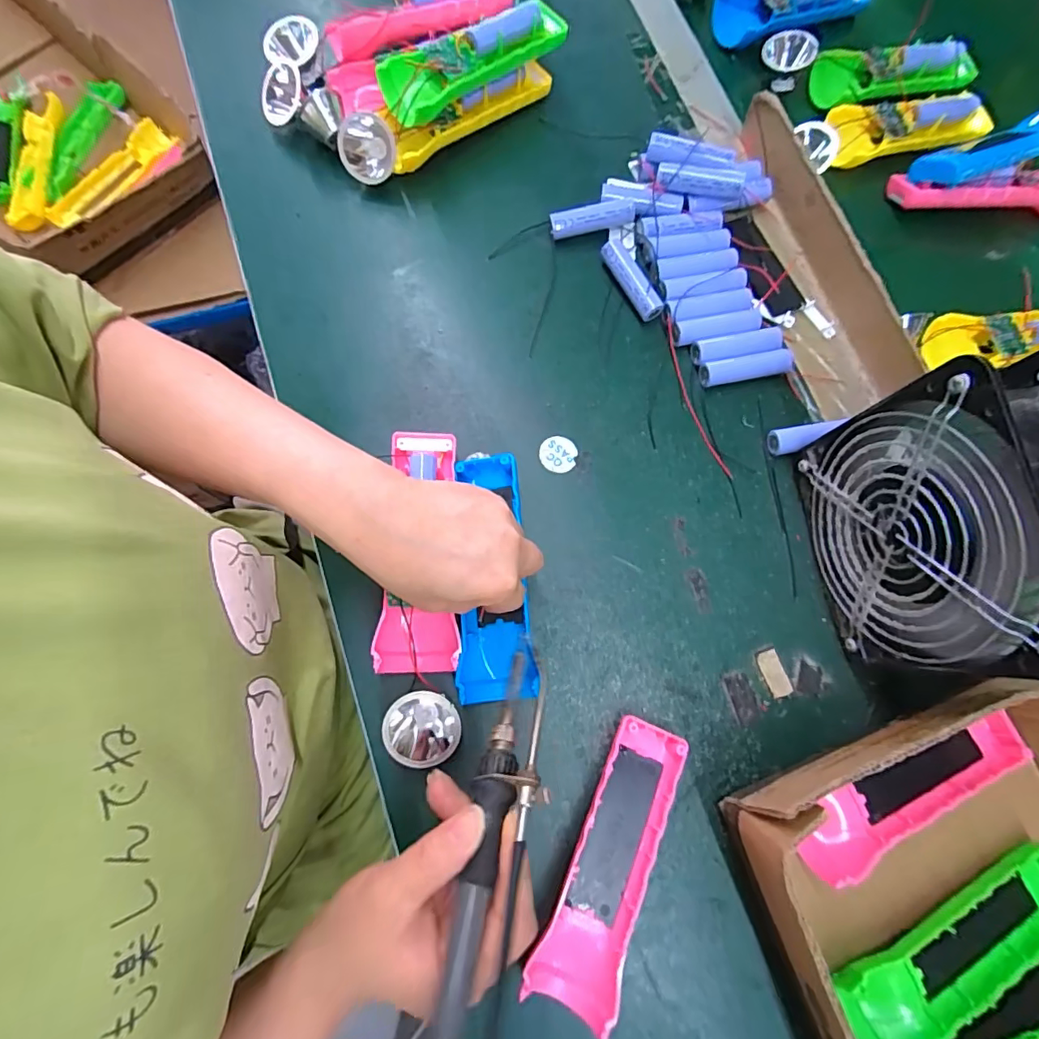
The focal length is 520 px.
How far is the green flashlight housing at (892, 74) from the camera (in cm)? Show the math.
Edges: (807, 82), (972, 58)
True size: about 14.8 cm
Size in pixels = sqrt((972 - 807)^2 + (82 - 58)^2) = 167 px
Depth = focal length * true size / size in pixels = 520 * 14.8 / 167 = 46.1 cm
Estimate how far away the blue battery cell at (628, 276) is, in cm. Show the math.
Edges: (606, 242), (656, 317)
True size: about 6.9 cm
Size in pixels = sqrt((656 - 606)^2 + (317 - 242)^2) = 90 px
Depth = focal length * true size / size in pixels = 520 * 6.9 / 90 = 39.9 cm
